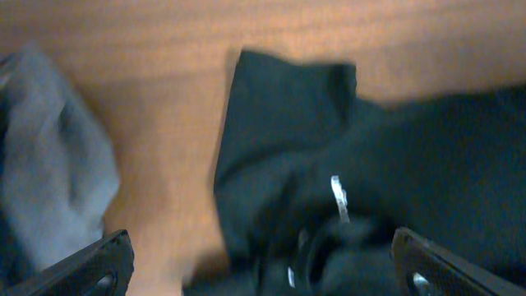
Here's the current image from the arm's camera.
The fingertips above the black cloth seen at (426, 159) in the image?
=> no
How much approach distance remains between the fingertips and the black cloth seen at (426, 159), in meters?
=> 0.190 meters
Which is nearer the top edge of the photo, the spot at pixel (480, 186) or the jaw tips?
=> the spot at pixel (480, 186)
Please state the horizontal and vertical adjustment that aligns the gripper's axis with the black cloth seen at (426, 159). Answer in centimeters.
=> 18.1 centimeters right, 6.9 centimeters down
